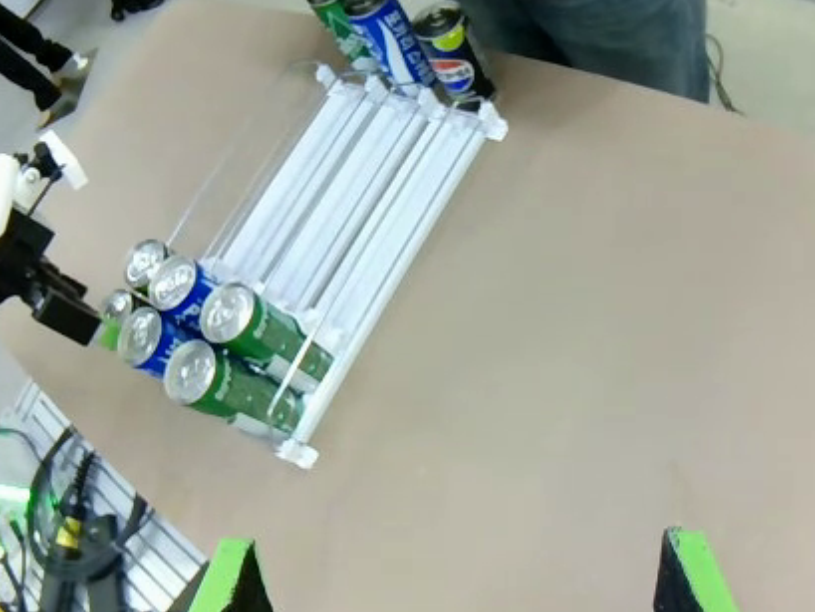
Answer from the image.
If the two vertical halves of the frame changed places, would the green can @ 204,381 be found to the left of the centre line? No.
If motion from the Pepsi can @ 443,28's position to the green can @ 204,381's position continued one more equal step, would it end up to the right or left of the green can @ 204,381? Left.
